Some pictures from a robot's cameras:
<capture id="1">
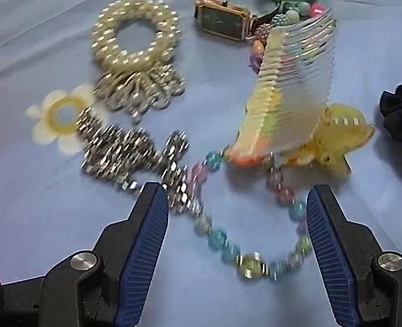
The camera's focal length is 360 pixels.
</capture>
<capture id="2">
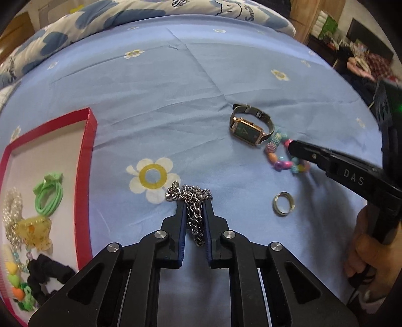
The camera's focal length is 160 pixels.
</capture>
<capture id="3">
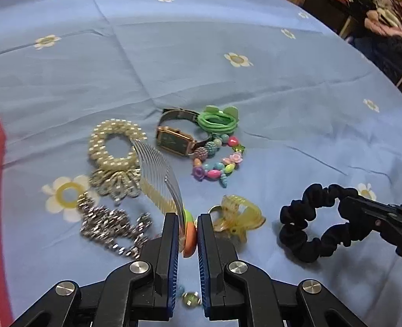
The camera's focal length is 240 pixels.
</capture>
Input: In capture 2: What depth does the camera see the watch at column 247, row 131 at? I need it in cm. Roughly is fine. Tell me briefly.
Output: It's roughly 16 cm from the lens.
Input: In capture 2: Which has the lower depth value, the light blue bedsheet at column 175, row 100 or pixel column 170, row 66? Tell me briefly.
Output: That would be the light blue bedsheet at column 175, row 100.
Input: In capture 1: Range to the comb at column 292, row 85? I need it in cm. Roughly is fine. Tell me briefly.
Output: Maybe 14 cm.
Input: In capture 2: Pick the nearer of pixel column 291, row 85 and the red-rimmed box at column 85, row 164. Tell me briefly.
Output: the red-rimmed box at column 85, row 164
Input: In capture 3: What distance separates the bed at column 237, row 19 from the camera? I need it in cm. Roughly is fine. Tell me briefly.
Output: 53 cm, roughly.
